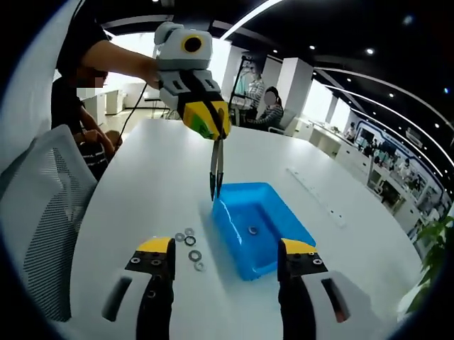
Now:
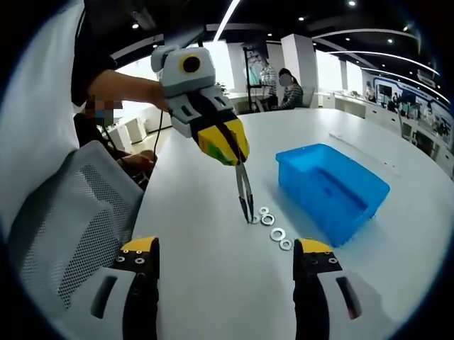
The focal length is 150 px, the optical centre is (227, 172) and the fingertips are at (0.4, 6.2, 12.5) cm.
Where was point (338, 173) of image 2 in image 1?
[272, 215]
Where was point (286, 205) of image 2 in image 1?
[211, 232]
